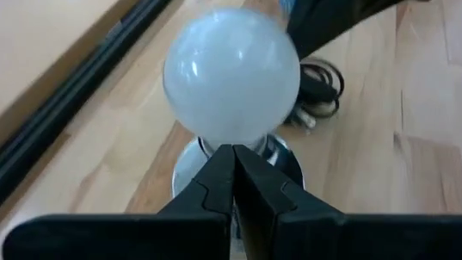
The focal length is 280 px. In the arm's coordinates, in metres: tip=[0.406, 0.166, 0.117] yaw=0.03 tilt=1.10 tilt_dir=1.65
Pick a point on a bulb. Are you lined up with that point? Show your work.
Bulb: at (232, 77)
Going straight down, the gripper lands at: (240, 245)
Error right in the picture ≈ 0.003 m
Error up in the picture ≈ 0.025 m
Picture right, in the arm's axes = (cos(yaw), sin(yaw)) = (cos(0.03), sin(0.03)) = (1.000, 0.030)
Picture up, in the arm's axes = (-sin(yaw), cos(yaw)) = (-0.030, 1.000)
Move = error right * picture right + error up * picture up = 0.003 * (1.000, 0.030) + 0.025 * (-0.030, 1.000) = (0.002, 0.025) m
New position = tip + move = (0.406, 0.166) + (0.002, 0.025) = (0.408, 0.191) m
Distance to move = sqrt(0.002^2 + 0.025^2) = 0.025 m
Lined up (within 0.02 m)? 0.025 >= 0.02, so no
